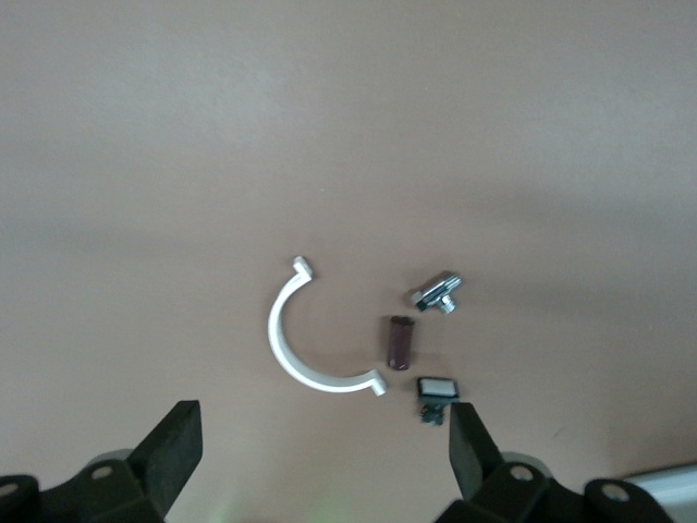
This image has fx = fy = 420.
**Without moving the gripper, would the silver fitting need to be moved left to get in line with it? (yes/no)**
yes

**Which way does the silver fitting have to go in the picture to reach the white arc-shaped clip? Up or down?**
down

